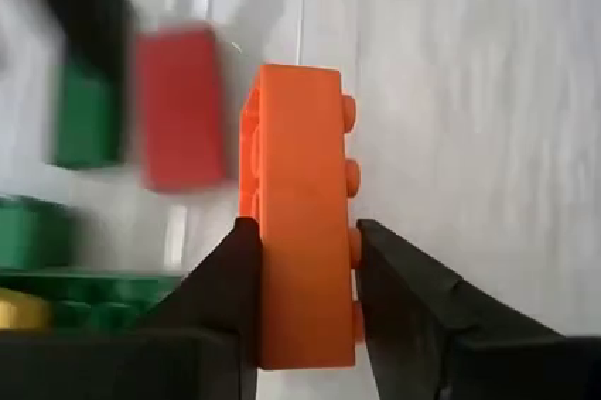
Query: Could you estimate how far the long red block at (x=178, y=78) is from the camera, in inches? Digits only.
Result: 6.5
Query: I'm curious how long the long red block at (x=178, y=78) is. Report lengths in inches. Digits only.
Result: 2.4
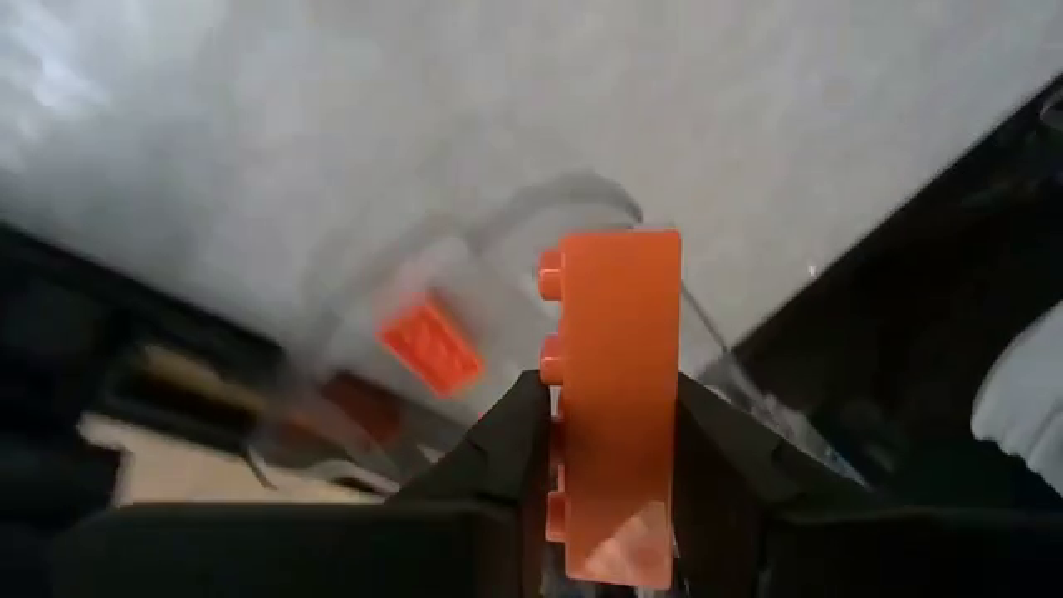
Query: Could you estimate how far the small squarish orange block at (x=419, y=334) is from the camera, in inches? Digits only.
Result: 11.1
